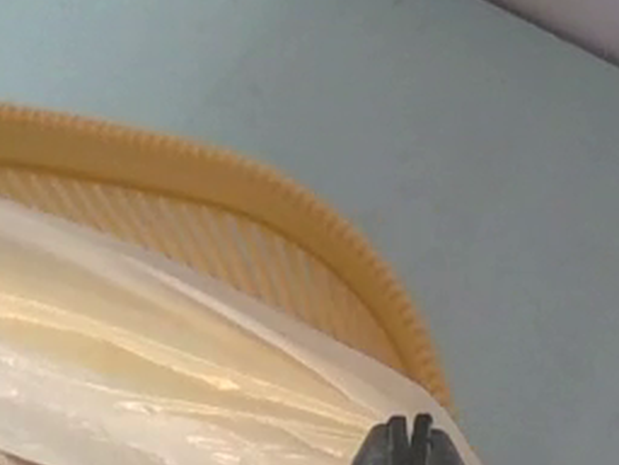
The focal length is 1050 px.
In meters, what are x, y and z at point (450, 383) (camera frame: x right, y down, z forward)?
(0.069, 0.074, 0.500)

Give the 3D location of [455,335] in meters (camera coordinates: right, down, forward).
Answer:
(0.073, 0.051, 0.510)

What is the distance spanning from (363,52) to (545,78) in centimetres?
10.1

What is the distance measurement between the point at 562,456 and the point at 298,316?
0.294 metres

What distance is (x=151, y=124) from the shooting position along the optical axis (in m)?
0.586

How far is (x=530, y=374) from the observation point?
0.495 meters

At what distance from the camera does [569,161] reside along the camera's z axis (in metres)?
0.540

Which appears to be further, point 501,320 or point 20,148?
point 501,320

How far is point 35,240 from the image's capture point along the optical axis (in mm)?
218

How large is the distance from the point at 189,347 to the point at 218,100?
1.299 feet

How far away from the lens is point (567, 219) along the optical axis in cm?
52.6

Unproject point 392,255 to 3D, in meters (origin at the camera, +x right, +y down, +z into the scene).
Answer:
(0.043, 0.012, 0.531)

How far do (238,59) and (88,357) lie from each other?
407mm

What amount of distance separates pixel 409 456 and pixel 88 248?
0.354ft

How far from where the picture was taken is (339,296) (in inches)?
8.57

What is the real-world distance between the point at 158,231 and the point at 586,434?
12.03 inches

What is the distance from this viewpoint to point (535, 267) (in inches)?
20.38

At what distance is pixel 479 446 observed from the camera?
0.484 metres

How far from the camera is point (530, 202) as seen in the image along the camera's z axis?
1.750 ft
